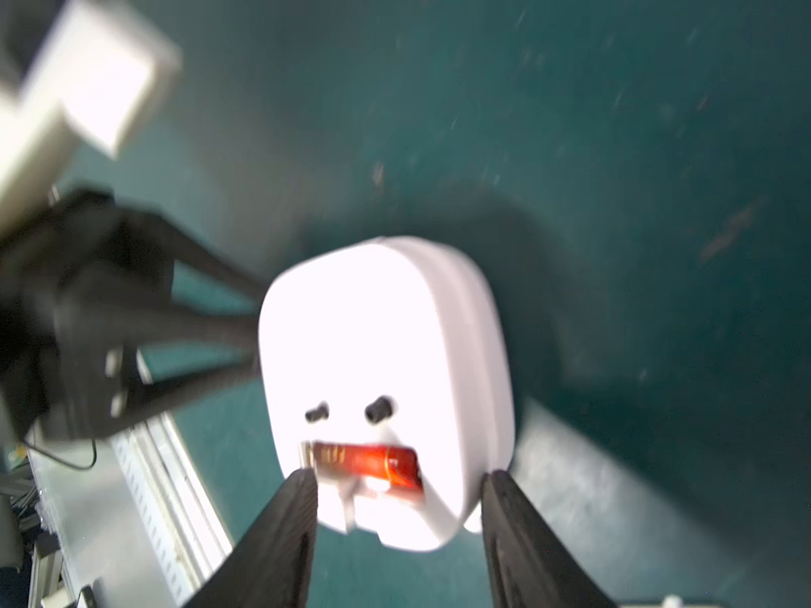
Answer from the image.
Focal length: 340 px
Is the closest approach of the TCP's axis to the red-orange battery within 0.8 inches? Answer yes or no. Yes.
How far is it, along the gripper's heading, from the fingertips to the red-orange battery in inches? 0.7
